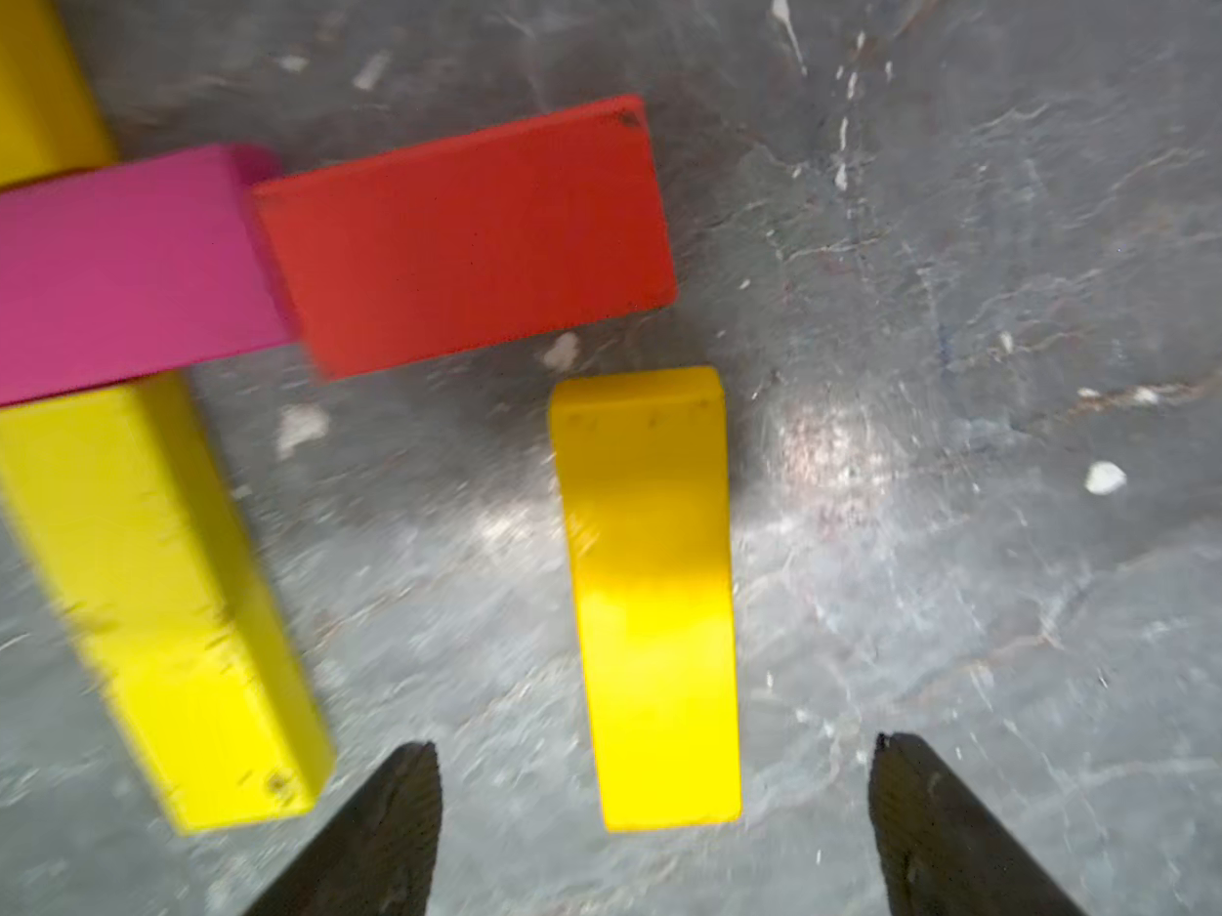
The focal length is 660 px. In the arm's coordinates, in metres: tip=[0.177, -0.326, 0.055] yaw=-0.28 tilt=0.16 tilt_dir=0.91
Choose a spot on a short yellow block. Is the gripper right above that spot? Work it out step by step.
Short yellow block: at (649, 594)
Spot straight below the gripper: (645, 648)
Error right in the picture ≈ 0.001 m
Error up in the picture ≈ 0.011 m
Picture right, in the arm's axes = (cos(yaw), sin(yaw)) = (cos(-0.28), sin(-0.28)) = (0.961, -0.276)
Picture up, in the arm's axes = (-sin(yaw), cos(yaw)) = (0.276, 0.961)
Move = error right × picture right + error up × picture up = 0.001 × (0.961, -0.276) + 0.011 × (0.276, 0.961) = (0.004, 0.010) m
Target = tip + move = (0.177, -0.326) + (0.004, 0.010) = (0.181, -0.316) m
Distance to move = √(0.004² + 0.010²) = 0.011 m
Lined up (within 0.02 m)? 0.011 < 0.02, so yes
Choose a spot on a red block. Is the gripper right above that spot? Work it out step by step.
Red block: at (470, 235)
Spot straight below the gripper: (645, 648)
Error right in the picture ≈ -0.026 m
Error up in the picture ≈ 0.071 m
Picture right, in the arm's axes = (cos(yaw), sin(yaw)) = (cos(-0.28), sin(-0.28)) = (0.961, -0.276)
Picture up, in the arm's axes = (-sin(yaw), cos(yaw)) = (0.276, 0.961)
Move = error right × picture right + error up × picture up = -0.026 × (0.961, -0.276) + 0.071 × (0.276, 0.961) = (-0.005, 0.075) m
Target = tip + move = (0.177, -0.326) + (-0.005, 0.075) = (0.172, -0.251) m
Distance to move = √((-0.005)² + 0.075²) = 0.075 m
Lined up (within 0.02 m)? 0.075 ≥ 0.02, so no
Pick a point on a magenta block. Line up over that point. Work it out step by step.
Magenta block: at (64, 279)
Spot straight below the gripper: (645, 648)
Error right in the picture ≈ -0.087 m
Error up in the picture ≈ 0.066 m
Picture right, in the arm's axes = (cos(yaw), sin(yaw)) = (cos(-0.28), sin(-0.28)) = (0.961, -0.276)
Picture up, in the arm's axes = (-sin(yaw), cos(yaw)) = (0.276, 0.961)
Move = error right × picture right + error up × picture up = -0.087 × (0.961, -0.276) + 0.066 × (0.276, 0.961) = (-0.065, 0.087) m
Target = tip + move = (0.177, -0.326) + (-0.065, 0.087) = (0.112, -0.239) m
Distance to move = √((-0.065)² + 0.087²) = 0.109 m
Lined up to begin with (within 0.02 m)? 0.109 ≥ 0.02, so no
